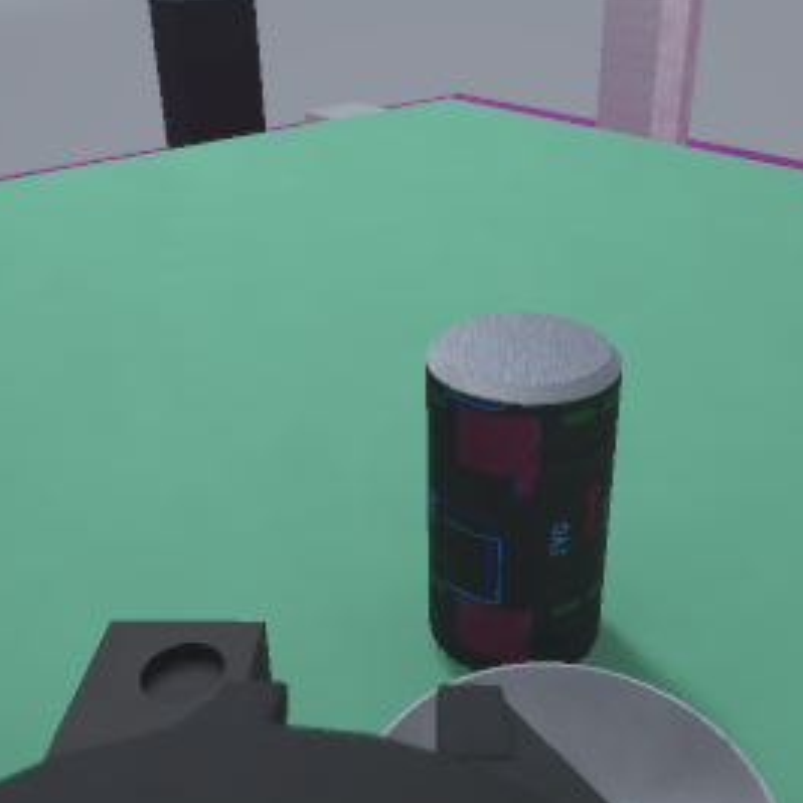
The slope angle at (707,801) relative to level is 68°.
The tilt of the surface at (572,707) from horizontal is 77°.
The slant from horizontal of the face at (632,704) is 84°.
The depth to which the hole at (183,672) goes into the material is 6 millimeters.
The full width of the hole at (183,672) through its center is 23 millimeters.
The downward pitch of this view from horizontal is 29°.
